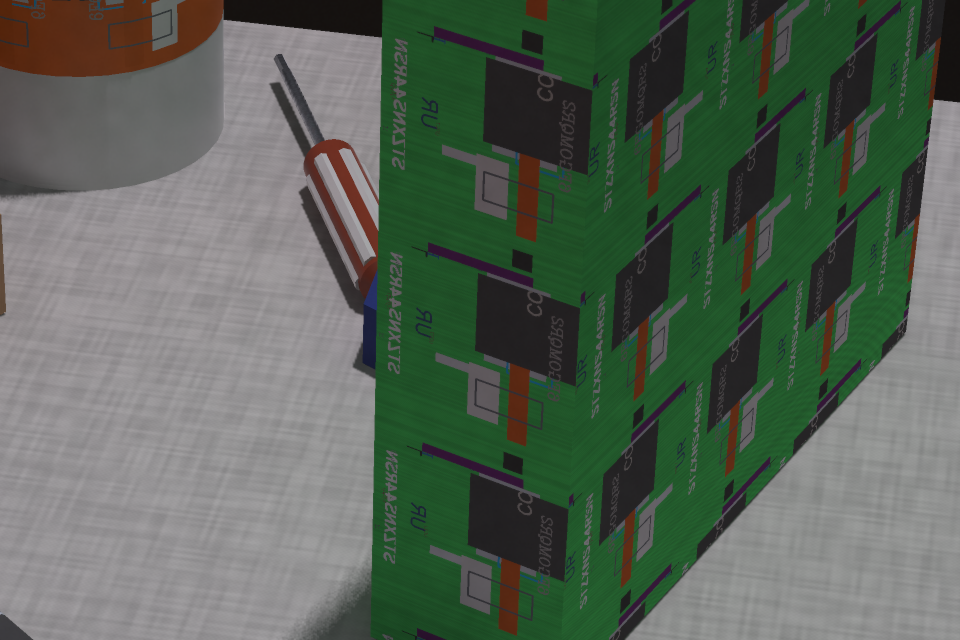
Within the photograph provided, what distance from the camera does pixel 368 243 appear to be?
1013mm

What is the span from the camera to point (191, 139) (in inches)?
42.38

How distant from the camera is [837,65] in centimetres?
89.5

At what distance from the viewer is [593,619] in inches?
34.04

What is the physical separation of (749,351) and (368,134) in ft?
0.77

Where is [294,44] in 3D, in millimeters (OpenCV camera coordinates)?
(-61, -91, 1148)

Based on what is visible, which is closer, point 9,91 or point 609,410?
point 609,410

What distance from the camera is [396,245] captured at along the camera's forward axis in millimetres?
817

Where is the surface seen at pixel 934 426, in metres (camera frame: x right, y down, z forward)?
(0.128, 0.030, 0.974)

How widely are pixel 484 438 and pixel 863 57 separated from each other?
0.524 ft

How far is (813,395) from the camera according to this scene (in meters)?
0.96

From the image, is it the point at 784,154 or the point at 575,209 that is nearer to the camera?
the point at 575,209

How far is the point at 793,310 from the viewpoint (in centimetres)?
92.3

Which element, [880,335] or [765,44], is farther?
[880,335]

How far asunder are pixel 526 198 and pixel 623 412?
75 mm

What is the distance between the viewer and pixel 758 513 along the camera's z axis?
936mm

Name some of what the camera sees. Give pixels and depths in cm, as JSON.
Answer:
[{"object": "screwdriver", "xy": [340, 192], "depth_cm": 103.6}]

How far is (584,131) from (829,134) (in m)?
0.15
